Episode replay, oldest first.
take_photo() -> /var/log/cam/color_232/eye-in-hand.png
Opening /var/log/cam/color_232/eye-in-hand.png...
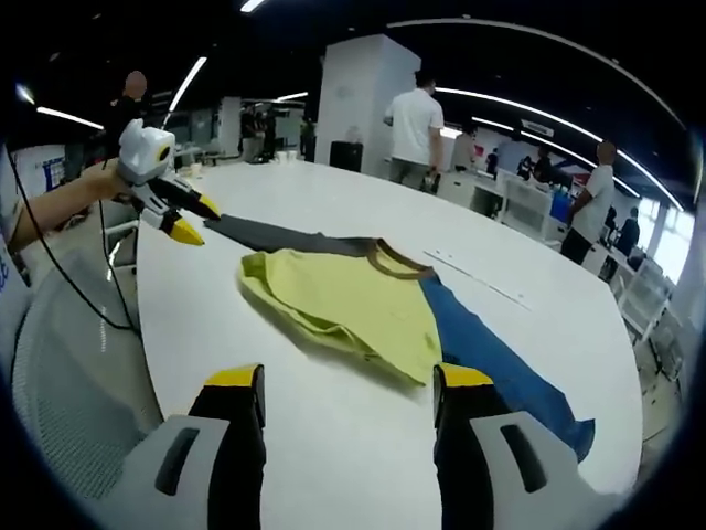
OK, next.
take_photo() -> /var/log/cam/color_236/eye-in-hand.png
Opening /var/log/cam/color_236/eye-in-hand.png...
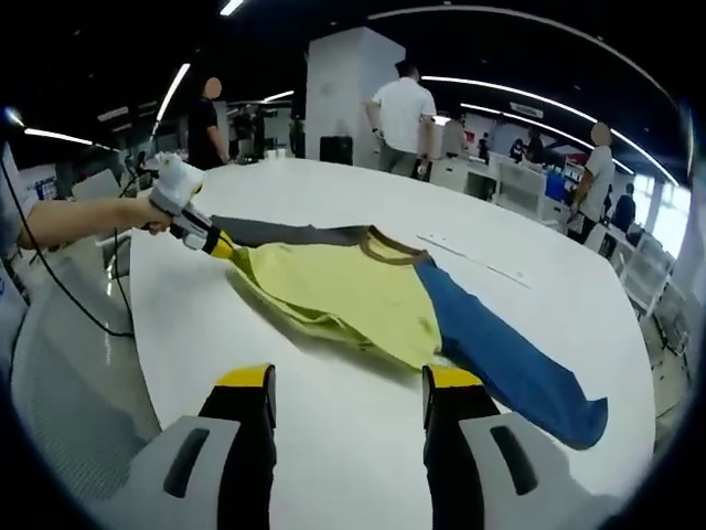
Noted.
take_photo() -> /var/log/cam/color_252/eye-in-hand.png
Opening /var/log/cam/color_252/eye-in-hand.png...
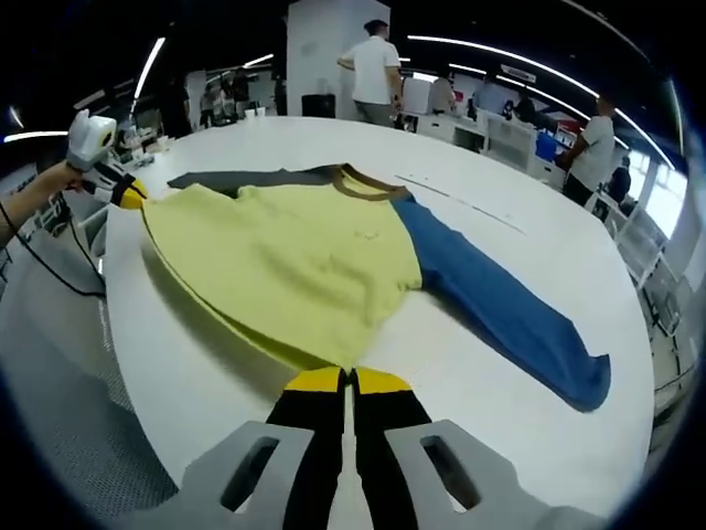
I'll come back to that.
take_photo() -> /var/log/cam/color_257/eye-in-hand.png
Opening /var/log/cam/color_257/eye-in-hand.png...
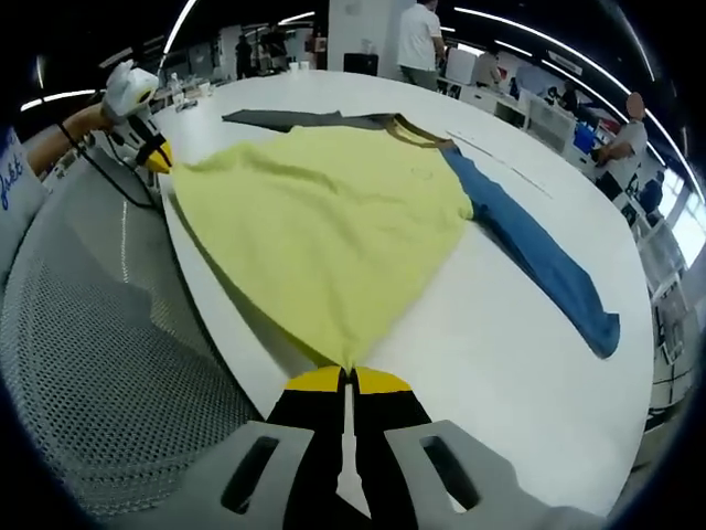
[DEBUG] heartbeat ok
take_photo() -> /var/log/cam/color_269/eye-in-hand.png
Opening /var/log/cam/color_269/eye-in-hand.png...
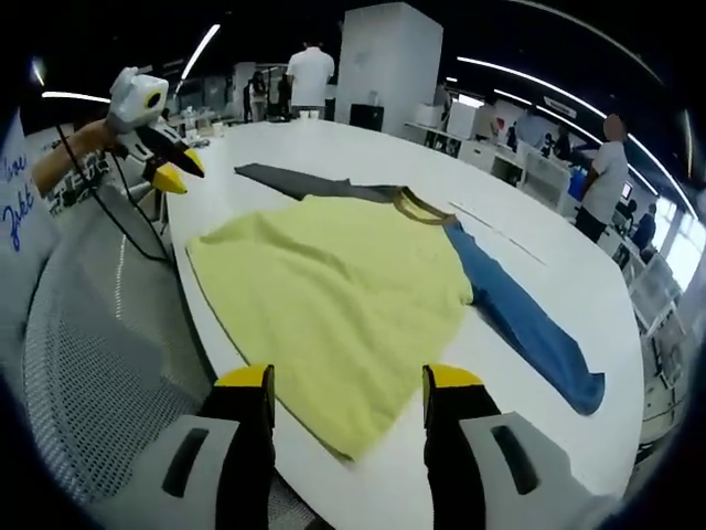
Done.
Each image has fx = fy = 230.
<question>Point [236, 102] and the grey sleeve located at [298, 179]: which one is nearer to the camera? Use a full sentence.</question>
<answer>In the depth comparison of point [236, 102] and the grey sleeve located at [298, 179], the closer one is the grey sleeve located at [298, 179].</answer>
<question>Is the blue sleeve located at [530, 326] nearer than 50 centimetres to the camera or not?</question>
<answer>yep</answer>
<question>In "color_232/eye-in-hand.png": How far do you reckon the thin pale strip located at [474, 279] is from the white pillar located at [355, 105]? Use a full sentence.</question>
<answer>The segment joining the thin pale strip located at [474, 279] and the white pillar located at [355, 105] has a length of 296.7 centimetres.</answer>
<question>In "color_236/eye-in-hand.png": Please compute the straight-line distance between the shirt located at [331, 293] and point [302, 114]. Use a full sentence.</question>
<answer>A string stretched from the shirt located at [331, 293] to point [302, 114] would measure 384.7 centimetres.</answer>
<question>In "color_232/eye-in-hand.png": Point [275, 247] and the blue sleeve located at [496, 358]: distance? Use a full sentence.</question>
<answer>In the real scene, point [275, 247] and the blue sleeve located at [496, 358] are separated by 44.3 centimetres, point to point.</answer>
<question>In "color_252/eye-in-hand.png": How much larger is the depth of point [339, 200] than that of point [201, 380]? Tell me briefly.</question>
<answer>The range offset of point [339, 200] beyond point [201, 380] is 21.6 centimetres.</answer>
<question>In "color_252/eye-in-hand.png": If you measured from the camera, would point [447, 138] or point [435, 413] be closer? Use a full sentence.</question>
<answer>Of the two, point [447, 138] and point [435, 413], the one nearest the camera is point [435, 413].</answer>
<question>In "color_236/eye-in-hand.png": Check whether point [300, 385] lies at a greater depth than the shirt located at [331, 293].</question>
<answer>nope</answer>
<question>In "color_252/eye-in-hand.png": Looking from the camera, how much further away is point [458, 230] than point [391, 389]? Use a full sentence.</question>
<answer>Taking point [391, 389] as the reference, point [458, 230] is farther away by 24.5 centimetres.</answer>
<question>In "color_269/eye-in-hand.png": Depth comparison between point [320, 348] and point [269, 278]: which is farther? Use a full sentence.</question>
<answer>Given point [320, 348] and point [269, 278], the farther one from the lens is point [269, 278].</answer>
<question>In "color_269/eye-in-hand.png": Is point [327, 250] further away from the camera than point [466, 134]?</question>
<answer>nope</answer>
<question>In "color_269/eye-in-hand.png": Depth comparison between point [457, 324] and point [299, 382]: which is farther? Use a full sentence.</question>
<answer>Of point [457, 324] and point [299, 382], the one farther from the camera is point [457, 324].</answer>
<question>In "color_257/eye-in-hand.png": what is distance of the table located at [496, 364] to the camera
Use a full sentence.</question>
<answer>Seen from the camera, the table located at [496, 364] lies at a depth of 15.0 centimetres.</answer>
